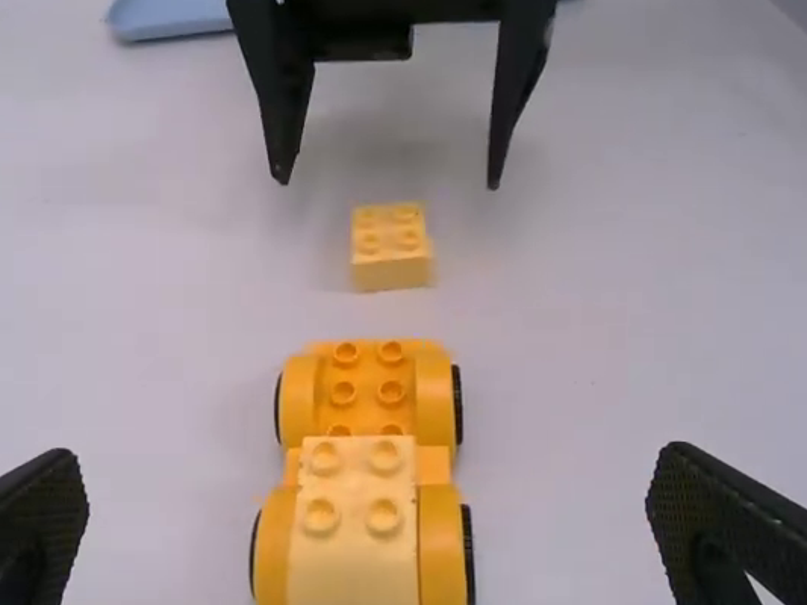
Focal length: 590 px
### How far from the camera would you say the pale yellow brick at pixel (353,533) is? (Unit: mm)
149 millimetres

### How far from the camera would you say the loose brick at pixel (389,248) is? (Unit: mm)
248 millimetres

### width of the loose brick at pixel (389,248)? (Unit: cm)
3.4 centimetres

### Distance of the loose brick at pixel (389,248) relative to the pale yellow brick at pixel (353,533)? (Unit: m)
0.125 metres

